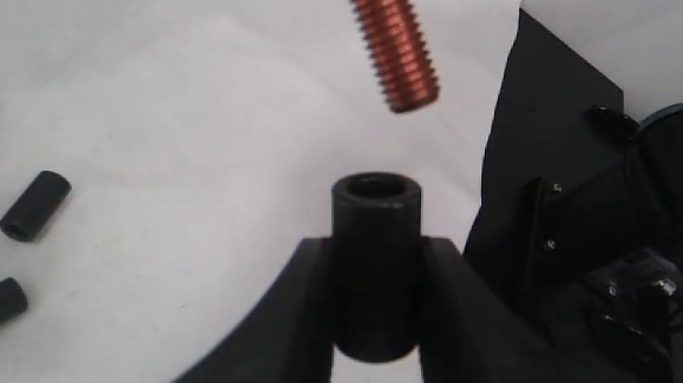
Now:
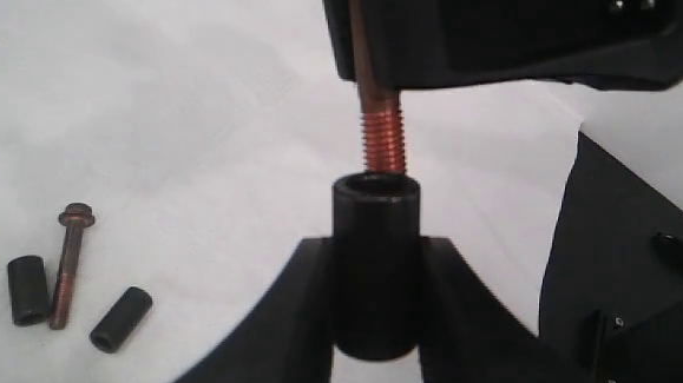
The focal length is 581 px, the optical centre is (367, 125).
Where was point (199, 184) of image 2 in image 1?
[115, 61]
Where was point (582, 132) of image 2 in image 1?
[523, 9]
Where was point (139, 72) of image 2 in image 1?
out of view
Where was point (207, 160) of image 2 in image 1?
[121, 35]
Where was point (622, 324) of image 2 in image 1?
[560, 190]
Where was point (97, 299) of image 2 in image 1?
[4, 186]
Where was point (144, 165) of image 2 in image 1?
[46, 39]
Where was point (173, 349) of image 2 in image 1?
[100, 234]
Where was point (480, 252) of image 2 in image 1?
[424, 129]
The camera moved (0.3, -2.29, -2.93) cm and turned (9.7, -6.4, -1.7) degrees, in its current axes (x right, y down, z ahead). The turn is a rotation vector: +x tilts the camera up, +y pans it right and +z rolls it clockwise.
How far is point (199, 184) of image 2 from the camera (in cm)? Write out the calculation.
In image 1: (115, 61)
Lens distortion: small
Without the rotation = (115, 61) rotated by (-9.7, 6.4, 1.7) degrees = (190, 154)
Shift in y = 154 - 184 = -30 px
Pixels from centre = 154 - 125 = 29 px
Depth = (focal length * move down - pixels from centre * move ahead) / shift = (581 * (-2.29) - 29 * (-2.93)) / (-30) = (-1330.49 - (-84.97)) / (-30) = -1245.52 / (-30) = 41.5 cm
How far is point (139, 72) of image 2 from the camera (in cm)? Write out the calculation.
In image 1: out of view, so can't triangulate
Depth ~ 46.1 cm
